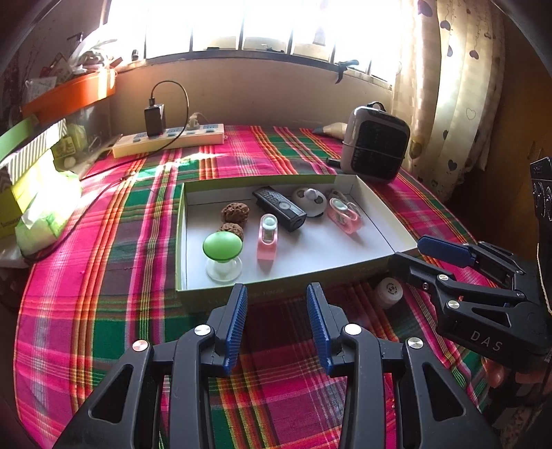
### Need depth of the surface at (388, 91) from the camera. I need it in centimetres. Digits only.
54.8

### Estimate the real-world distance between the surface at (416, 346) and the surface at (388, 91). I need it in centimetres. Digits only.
81.4

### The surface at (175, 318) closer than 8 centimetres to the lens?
No

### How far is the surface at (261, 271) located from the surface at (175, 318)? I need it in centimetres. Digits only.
9.0

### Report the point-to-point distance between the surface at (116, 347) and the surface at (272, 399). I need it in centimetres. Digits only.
13.2

